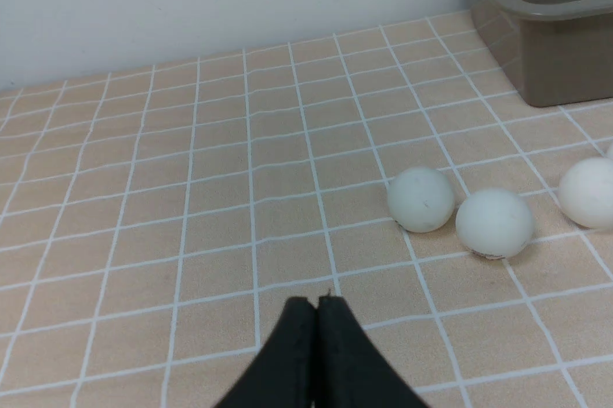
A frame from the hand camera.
1. Ignore everything else; how wide is the white table tennis ball near (420, 191)?
about 3.8 centimetres
